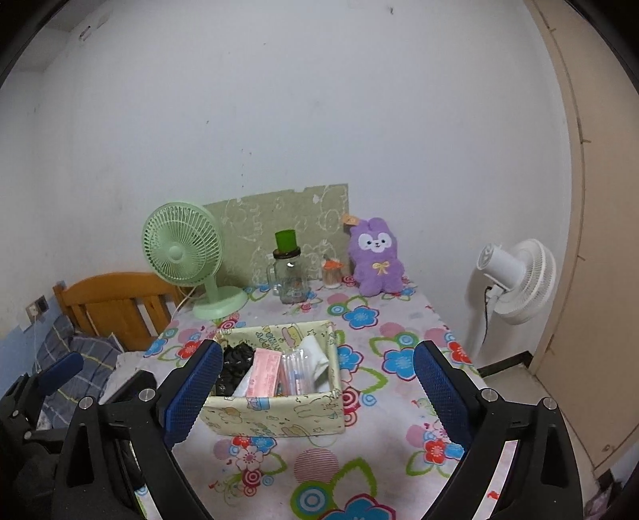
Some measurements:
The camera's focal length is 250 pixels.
Question: Which lies at a shorter distance from the camera: the white cloth at pixel (315, 356) or the green desk fan at pixel (187, 256)?
Answer: white cloth

Question: How far off is the pink packet at pixel (263, 372) from whoever took this picture? (in cm) Digits only.
Answer: 31.0

Question: From the camera, how far is the white floor fan at pixel (515, 280)? (in cm) Digits only.
Answer: 57.7

